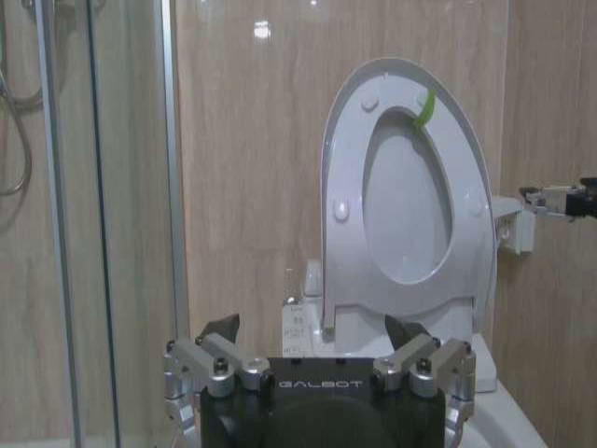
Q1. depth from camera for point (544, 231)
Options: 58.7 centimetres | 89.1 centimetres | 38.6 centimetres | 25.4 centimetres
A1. 89.1 centimetres

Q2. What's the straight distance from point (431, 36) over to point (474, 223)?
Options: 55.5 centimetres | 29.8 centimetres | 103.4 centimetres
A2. 55.5 centimetres

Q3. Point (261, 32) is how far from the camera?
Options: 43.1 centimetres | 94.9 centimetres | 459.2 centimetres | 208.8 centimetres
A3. 94.9 centimetres

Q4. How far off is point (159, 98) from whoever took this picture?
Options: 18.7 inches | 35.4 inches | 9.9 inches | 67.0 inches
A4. 35.4 inches

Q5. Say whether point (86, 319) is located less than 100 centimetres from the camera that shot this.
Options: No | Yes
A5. Yes

